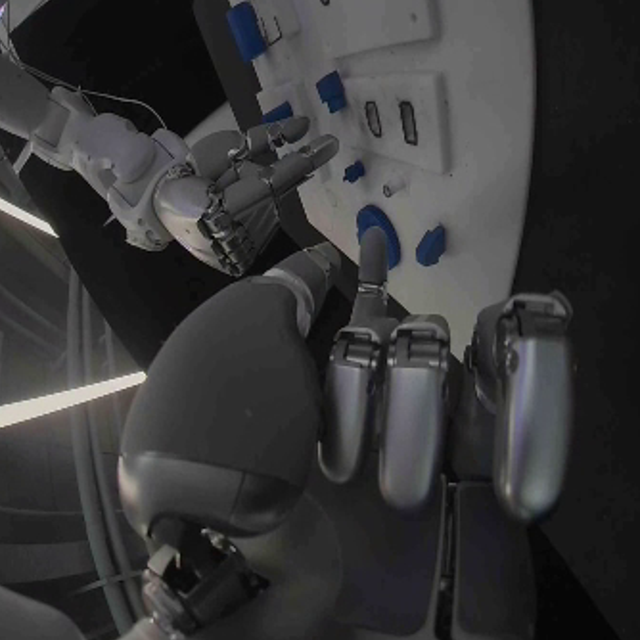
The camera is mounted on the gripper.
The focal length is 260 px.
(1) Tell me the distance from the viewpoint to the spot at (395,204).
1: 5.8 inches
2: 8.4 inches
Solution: 2
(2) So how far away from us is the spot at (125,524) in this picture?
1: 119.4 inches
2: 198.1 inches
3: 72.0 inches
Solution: 3
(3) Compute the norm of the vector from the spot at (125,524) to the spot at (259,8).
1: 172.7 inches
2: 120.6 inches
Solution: 2
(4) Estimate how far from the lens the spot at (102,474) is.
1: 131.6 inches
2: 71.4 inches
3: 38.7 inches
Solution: 2
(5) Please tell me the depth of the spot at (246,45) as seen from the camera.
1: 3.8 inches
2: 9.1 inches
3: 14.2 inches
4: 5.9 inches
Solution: 2
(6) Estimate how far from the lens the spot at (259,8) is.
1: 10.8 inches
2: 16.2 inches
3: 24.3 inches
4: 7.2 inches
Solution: 4
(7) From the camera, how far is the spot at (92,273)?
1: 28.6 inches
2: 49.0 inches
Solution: 2
